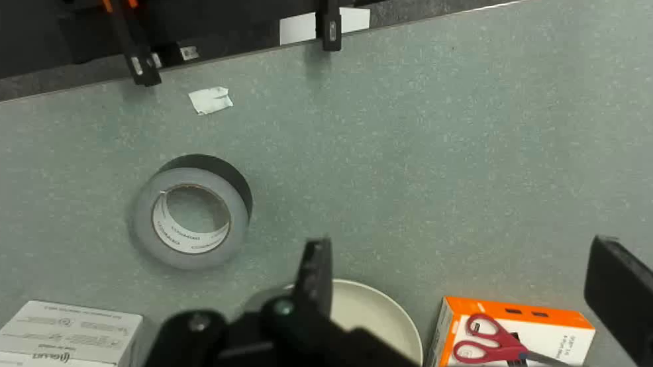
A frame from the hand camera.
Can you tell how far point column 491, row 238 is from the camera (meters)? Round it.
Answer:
The depth is 0.59 meters.
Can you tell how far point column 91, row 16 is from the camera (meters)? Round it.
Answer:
The depth is 0.50 meters.
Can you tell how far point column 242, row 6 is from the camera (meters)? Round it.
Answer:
The depth is 0.49 meters.
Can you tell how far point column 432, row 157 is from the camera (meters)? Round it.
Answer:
The depth is 0.56 meters.
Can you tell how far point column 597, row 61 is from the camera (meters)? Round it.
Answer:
The depth is 0.53 meters.
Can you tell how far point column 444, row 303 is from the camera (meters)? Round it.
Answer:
The depth is 0.61 meters.
